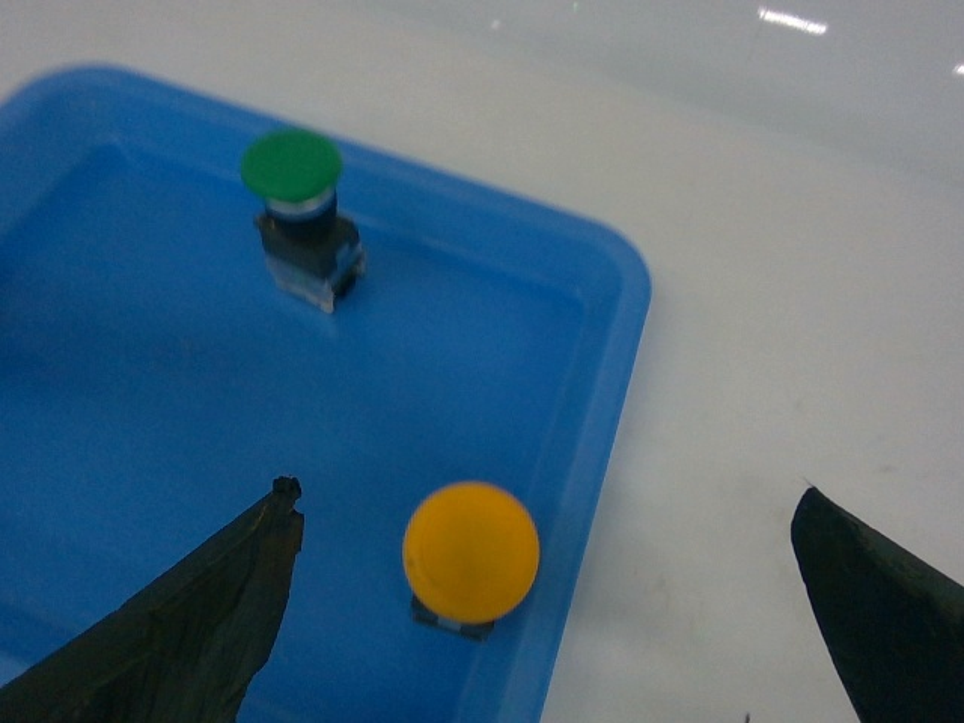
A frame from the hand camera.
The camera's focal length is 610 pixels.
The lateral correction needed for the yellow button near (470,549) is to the left.
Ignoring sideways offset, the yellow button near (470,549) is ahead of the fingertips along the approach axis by 4.4 cm.
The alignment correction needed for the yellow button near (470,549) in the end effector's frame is 1.6 cm left and 5.7 cm down.
